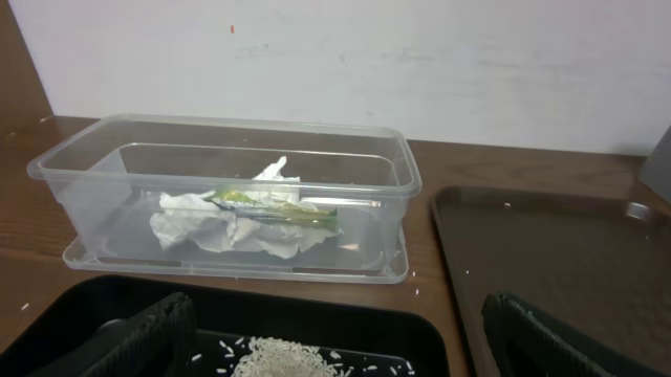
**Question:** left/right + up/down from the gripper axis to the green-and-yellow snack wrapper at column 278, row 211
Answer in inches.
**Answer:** Shift 2.0 inches to the left and 2.7 inches down.

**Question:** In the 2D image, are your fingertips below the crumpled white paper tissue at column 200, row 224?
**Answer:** Yes.

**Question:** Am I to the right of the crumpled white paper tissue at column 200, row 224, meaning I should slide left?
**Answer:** Yes

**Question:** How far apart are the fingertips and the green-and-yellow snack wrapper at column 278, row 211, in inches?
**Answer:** About 7.7 inches straight-line.

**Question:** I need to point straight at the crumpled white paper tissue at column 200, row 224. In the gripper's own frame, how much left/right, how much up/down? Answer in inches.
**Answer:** To center the crumpled white paper tissue at column 200, row 224 on the tool axis, the gripper moves 4.7 inches to the left and 3.4 inches down.

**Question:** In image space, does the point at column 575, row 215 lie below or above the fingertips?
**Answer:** In the image, the point at column 575, row 215 is above the fingertips.

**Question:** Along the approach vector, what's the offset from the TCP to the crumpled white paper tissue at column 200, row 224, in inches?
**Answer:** About 7.1 inches, forward only.

